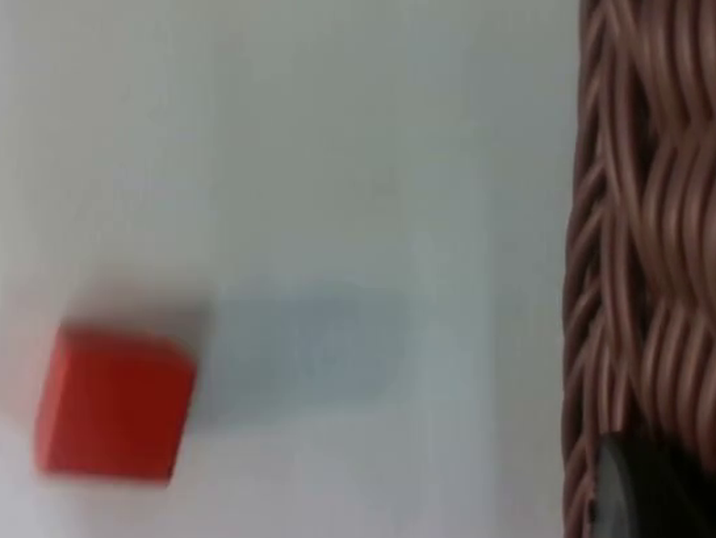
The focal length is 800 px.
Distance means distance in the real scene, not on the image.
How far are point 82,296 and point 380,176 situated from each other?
0.086 meters

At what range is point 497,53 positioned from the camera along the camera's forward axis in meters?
0.241

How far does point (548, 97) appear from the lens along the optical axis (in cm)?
25.0

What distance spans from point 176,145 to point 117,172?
0.016 m

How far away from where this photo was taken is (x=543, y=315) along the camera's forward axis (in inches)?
10.15

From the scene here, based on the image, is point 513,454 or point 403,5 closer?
point 403,5

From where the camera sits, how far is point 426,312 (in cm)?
24.0

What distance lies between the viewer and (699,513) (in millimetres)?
116

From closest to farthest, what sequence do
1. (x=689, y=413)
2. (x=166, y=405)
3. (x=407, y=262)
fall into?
(x=689, y=413) → (x=166, y=405) → (x=407, y=262)

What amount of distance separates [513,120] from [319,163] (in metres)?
0.065

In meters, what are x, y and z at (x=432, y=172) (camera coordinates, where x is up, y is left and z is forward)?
(0.028, -0.022, 0.236)

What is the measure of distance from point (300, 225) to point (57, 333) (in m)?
0.067

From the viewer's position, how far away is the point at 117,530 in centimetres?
20.9

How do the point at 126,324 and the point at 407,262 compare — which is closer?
the point at 126,324

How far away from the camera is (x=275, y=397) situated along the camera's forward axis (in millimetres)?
223

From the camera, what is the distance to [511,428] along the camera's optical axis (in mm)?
258

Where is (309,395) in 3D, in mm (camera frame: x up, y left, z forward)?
(-36, 14, 227)

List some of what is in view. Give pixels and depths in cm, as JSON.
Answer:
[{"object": "small red cube", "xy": [114, 405], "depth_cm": 18.2}]
